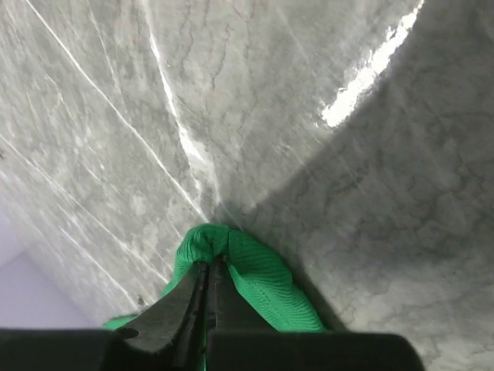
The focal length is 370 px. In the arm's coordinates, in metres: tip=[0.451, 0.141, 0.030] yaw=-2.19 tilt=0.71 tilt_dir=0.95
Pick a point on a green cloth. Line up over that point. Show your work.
Green cloth: at (262, 278)
Spot straight below the gripper: (235, 242)
Gap right in the image ≈ 0.020 m
Gap up in the image ≈ 0.002 m
Image right, in the arm's axes = (cos(yaw), sin(yaw)) = (cos(-2.19), sin(-2.19)) = (-0.580, -0.814)
Image up, in the arm's axes = (-sin(yaw), cos(yaw)) = (0.814, -0.580)
Move = gap right · image right + gap up · image up = 0.020 · (-0.580, -0.814) + 0.002 · (0.814, -0.580) = (-0.010, -0.017) m
New position = tip + move = (0.451, 0.141) + (-0.010, -0.017) = (0.441, 0.124) m
Length of the move = √((-0.010)² + (-0.017)²) = 0.01972 m
Lined up before the move (within 0.02 m)? 0.01972 < 0.02, so yes
